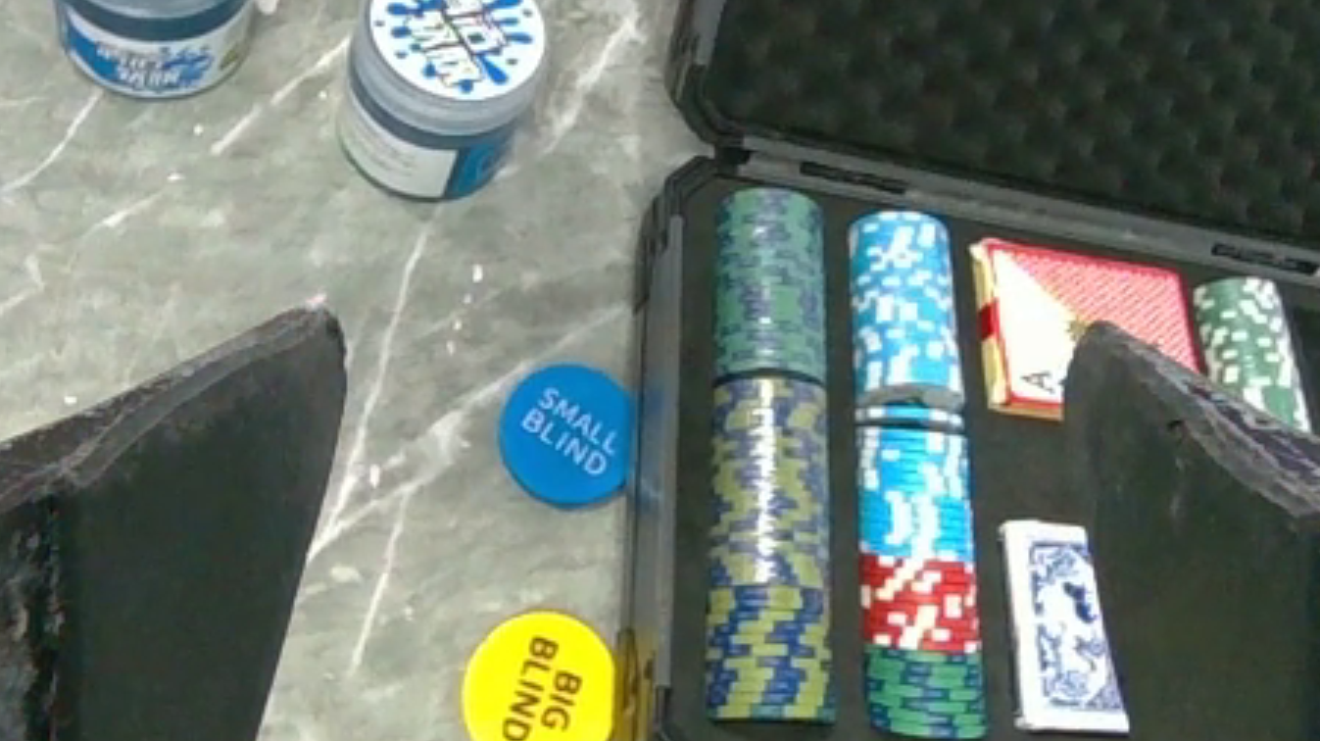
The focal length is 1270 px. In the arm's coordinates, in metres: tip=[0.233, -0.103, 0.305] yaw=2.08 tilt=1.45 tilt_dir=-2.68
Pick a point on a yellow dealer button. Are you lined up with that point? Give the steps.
Yellow dealer button: pixel (539, 666)
Where the gripper would land if lowered vertically: (353, 713)
Gap right in the image ≈ 0.054 m
Gap up in the image ≈ 0.018 m
Image right, in the arm's axes = (cos(yaw), sin(yaw)) = (cos(2.08), sin(2.08)) = (-0.487, 0.873)
Image up, in the arm's axes = (-sin(yaw), cos(yaw)) = (-0.873, -0.487)
Move = gap right × image right + gap up × image up = 0.054 × (-0.487, 0.873) + 0.018 × (-0.873, -0.487) = (-0.042, 0.038) m
New position = tip + move = (0.233, -0.103) + (-0.042, 0.038) = (0.191, -0.065) m
Length of the move = √((-0.042)² + 0.038²) = 0.057 m
Lined up (within 0.02 m)? 0.057 ≥ 0.02, so no
